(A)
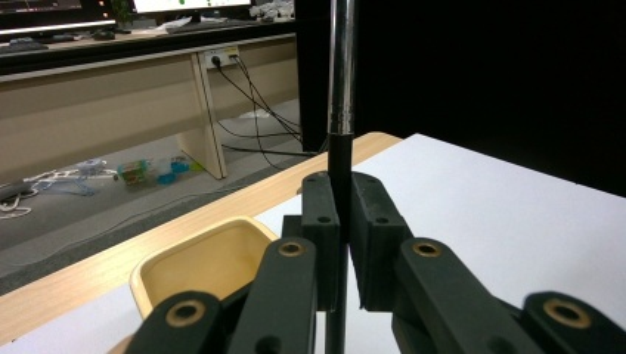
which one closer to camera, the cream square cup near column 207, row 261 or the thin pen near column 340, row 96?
the thin pen
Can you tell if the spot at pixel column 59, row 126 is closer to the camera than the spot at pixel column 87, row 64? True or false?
false
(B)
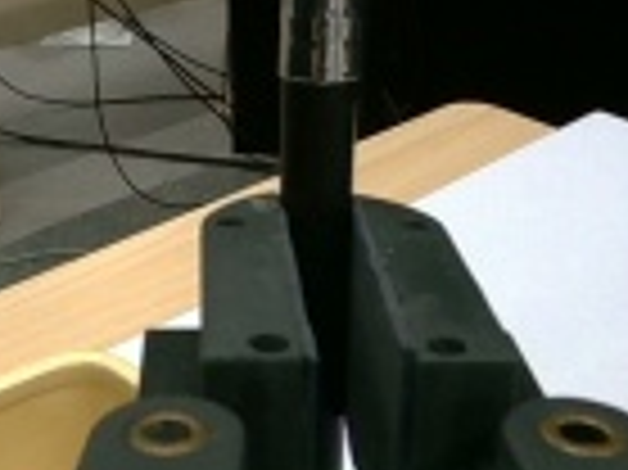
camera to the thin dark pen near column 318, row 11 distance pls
9.5cm
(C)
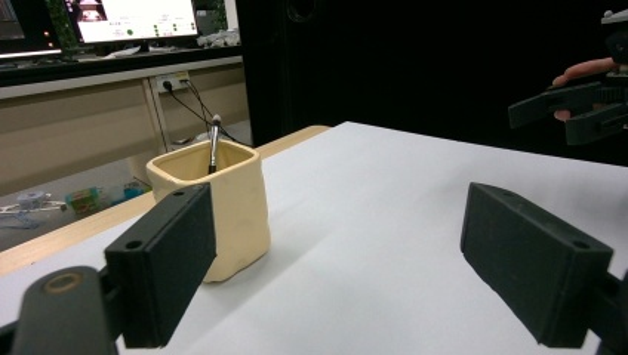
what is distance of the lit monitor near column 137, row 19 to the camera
164.4cm
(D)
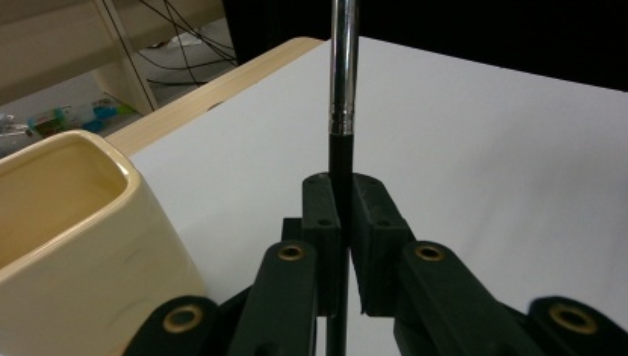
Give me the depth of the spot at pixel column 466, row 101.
37.2cm
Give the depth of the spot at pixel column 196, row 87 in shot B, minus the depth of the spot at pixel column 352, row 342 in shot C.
157.5cm
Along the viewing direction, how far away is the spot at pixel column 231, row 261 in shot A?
23.0cm
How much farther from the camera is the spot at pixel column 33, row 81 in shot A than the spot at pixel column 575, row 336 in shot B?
70.1cm
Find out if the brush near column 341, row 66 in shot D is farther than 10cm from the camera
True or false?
false
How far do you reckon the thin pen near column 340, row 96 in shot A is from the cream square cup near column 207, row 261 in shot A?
16.9cm
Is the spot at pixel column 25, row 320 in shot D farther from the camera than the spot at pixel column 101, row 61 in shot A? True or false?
false
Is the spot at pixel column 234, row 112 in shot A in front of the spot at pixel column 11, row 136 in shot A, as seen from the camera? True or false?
false
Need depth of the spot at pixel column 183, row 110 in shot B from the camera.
207.5cm
